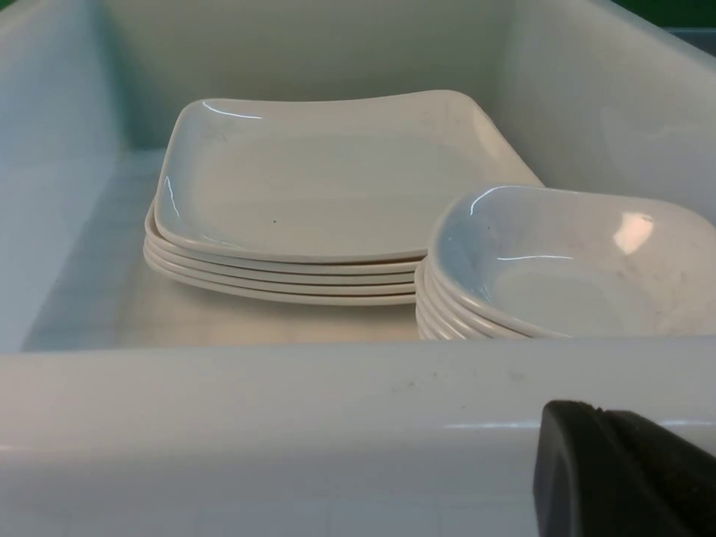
Input: Give me the range from the camera to the spot at pixel column 465, row 219. (in millimeters)
Output: about 334 millimeters
Input: How far away does the spot at pixel column 458, row 245 sit from the point where this was shot? (in millimeters)
Output: about 323 millimeters
Input: Give the depth of the spot at pixel column 127, row 463 relative to the camera. (in millimeters)
Output: about 126 millimeters
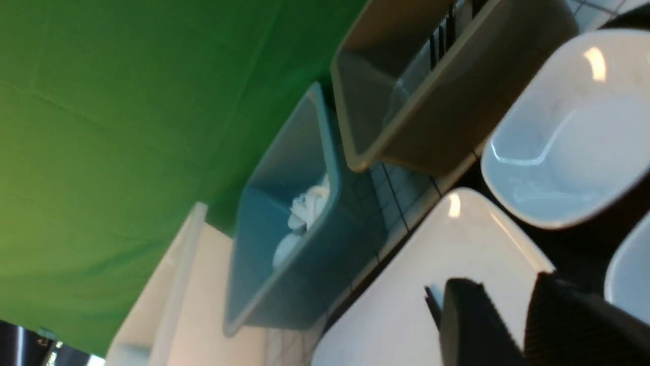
Input: Give me the range from the camera to the spot at pixel column 228, row 128. (in millimeters)
Output: about 670 millimeters
Input: How far away does the spot at pixel column 596, row 336 sit from the point where this was shot? (in millimeters)
Output: about 84 millimeters
Input: Give the depth of the spot at pixel column 437, row 49 relative to the camera. (in millimeters)
Output: about 578 millimeters
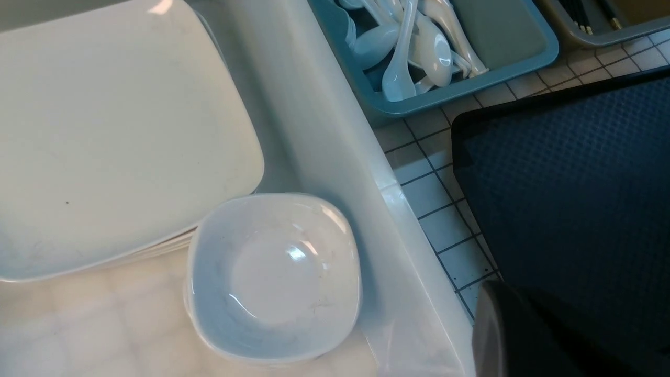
Input: Give me the range from the camera to the spot at pixel column 40, row 52. (in millimeters)
Output: about 442 millimeters
Input: How far away does the spot at pixel column 625, row 179 sit from the point where this was shot? (in millimeters)
Output: about 547 millimeters
Input: Give the depth of the spot at pixel column 460, row 54 relative to the camera. (in millimeters)
Output: about 558 millimeters
